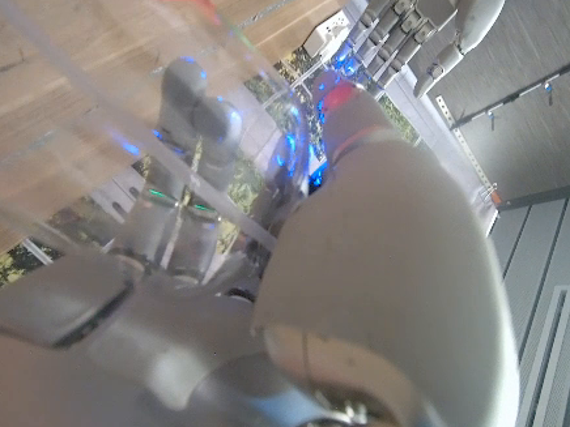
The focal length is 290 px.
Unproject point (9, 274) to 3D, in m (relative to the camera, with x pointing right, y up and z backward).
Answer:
(-0.471, -0.098, -0.497)

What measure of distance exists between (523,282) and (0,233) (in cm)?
220.0

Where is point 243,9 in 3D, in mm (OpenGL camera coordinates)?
(-63, 285, -460)

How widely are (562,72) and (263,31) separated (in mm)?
2017

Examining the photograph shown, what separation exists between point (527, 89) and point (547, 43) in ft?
0.760

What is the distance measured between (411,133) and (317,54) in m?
0.398

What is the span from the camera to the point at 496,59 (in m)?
1.850

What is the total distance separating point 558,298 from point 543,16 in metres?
1.397

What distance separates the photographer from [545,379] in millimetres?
1205

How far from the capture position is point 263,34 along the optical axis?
0.600 meters

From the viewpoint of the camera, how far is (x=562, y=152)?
1.908 metres

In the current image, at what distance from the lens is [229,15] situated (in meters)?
0.438

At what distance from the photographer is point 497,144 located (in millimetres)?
2102

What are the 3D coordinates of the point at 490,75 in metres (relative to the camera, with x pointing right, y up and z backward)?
(1.309, 0.810, -1.903)

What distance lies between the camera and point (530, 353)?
132.5 cm

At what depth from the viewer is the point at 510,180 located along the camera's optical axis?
218.7cm

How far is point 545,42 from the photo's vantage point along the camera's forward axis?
1.686 m

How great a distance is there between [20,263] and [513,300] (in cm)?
208.3
